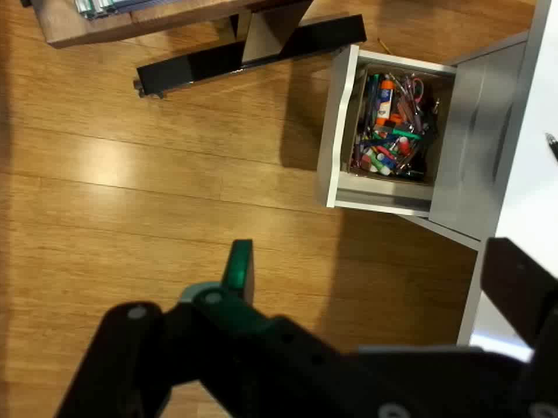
**depth from camera for the spot at pixel column 214, row 119
In m, please. Digits only.**
1.29

**How far does the camera sit from the spot at pixel column 158, row 204, in m? Digits only.**
1.30

**Which one's nearer, the spot at pixel column 170, row 164 or the spot at pixel column 342, row 56?**
spot at pixel column 342, row 56

**From this vantage point, how far off is the spot at pixel column 306, row 157, in m? Digits only.**
1.33

**Give me the depth of the spot at pixel column 268, row 126. In m, please. Digits only.**
1.31

**How far back from the lens is the spot at pixel column 232, row 72, in m? Digits only.**
1.21

